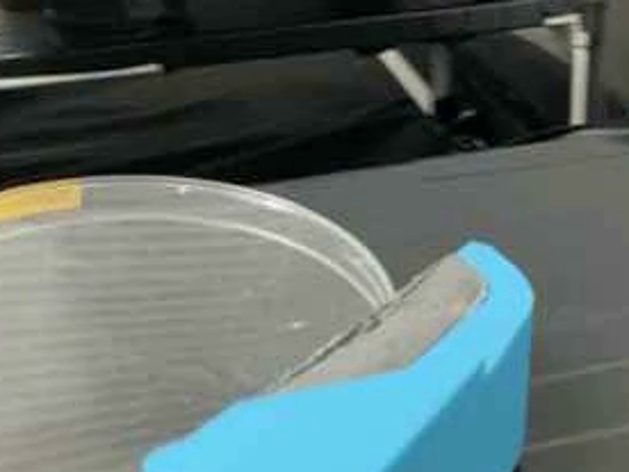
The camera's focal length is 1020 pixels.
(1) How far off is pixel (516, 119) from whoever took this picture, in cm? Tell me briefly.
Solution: Relative to the camera, pixel (516, 119) sits at a depth of 55.5 centimetres.
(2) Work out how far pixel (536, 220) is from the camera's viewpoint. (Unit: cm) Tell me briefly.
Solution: Measured from the camera, pixel (536, 220) is 23.3 centimetres away.
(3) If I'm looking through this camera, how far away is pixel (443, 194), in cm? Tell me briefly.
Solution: Seen from the camera, pixel (443, 194) lies at a depth of 24.8 centimetres.
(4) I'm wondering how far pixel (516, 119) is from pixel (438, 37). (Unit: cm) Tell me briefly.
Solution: The distance separating pixel (438, 37) and pixel (516, 119) is roughly 14.6 centimetres.
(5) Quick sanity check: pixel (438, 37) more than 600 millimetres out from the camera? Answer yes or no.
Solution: No.
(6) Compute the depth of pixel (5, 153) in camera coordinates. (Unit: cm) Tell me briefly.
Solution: Measured from the camera, pixel (5, 153) is 76.1 centimetres away.
